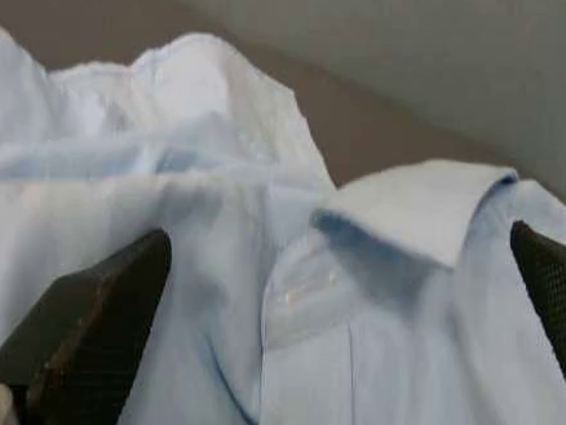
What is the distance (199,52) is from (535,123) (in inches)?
15.30

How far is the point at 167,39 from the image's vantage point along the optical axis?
0.37 m

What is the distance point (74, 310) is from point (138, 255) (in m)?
0.02

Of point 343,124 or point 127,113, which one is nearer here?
point 127,113

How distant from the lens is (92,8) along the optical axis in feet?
1.16

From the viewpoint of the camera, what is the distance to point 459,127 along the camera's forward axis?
1.598ft

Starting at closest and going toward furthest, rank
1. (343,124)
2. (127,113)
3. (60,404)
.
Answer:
(60,404), (127,113), (343,124)

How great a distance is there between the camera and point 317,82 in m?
0.44

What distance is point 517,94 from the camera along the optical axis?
459 millimetres

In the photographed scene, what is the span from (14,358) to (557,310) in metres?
0.12

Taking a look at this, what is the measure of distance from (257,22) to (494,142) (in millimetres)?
294

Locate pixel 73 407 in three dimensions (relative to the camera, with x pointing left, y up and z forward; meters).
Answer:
(0.038, -0.027, 0.076)

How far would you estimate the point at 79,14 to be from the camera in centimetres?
34.1

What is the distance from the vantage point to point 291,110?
1.098 ft

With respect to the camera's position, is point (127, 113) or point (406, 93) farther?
point (406, 93)

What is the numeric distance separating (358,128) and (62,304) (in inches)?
13.67

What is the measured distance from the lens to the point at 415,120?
0.47 m

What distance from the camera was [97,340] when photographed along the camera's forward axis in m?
0.08

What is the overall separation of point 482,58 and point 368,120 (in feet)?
0.46

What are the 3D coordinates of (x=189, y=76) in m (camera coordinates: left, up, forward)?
(0.062, 0.067, 0.286)

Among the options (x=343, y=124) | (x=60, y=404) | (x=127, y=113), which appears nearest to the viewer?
(x=60, y=404)

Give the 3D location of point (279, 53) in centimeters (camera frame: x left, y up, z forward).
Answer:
(0.3, 12.8, 46.3)
